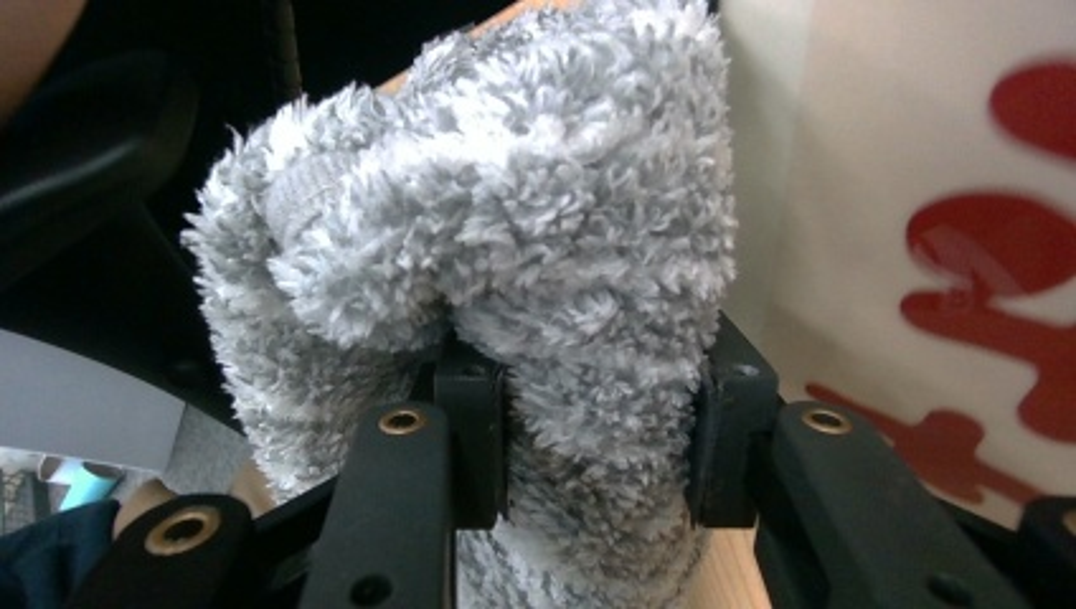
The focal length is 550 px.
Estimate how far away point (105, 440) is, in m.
1.121
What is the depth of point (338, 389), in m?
0.090
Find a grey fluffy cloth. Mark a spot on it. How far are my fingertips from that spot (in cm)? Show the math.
Where the fingertips would meet: at (580, 336), depth ≈ 11.2 cm
Grey fluffy cloth: at (496, 204), depth ≈ 6.7 cm
Forward = object depth - fingertip depth = 6.7 - 11.2 = -4.5 cm
Right of the fingertips ≈ -1.4 cm
Down from the fingertips ≈ -1.9 cm
Total distance = √(forward² + right² + down²) = √((-4.5)² + (-1.4)² + (-1.9)²) = 5.1 cm
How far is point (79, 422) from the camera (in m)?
1.083
